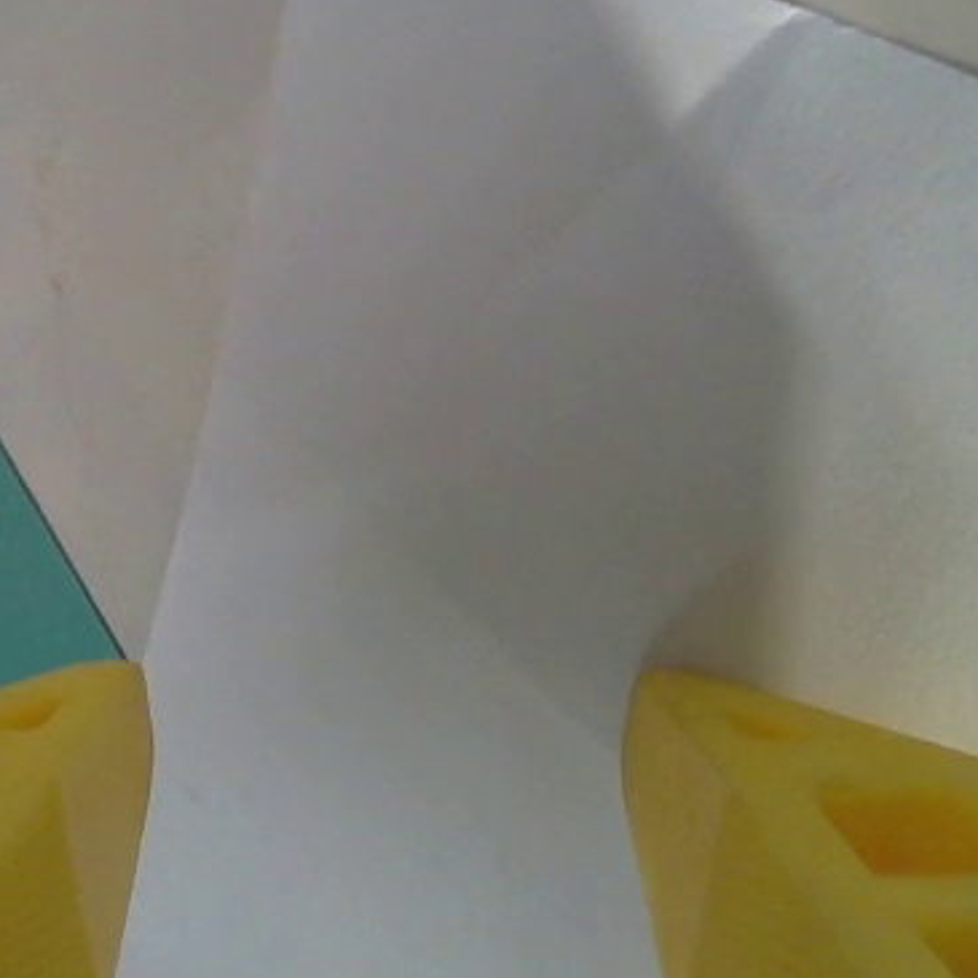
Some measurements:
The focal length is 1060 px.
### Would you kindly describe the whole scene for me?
A pale, paper-like sheet fills most of the view, with soft grey shadows across it. Two yellow gripper fingers reach in from the lower left and lower right. A patch of teal shows at the left edge beside a pinkish-beige surface.

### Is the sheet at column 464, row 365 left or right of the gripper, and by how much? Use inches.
right: 0.2 in

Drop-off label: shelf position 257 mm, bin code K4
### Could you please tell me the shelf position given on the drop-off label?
257 mm

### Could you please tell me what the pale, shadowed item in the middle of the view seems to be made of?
It seems to be made of paper.

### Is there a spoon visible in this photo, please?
No, there is no spoon in view.

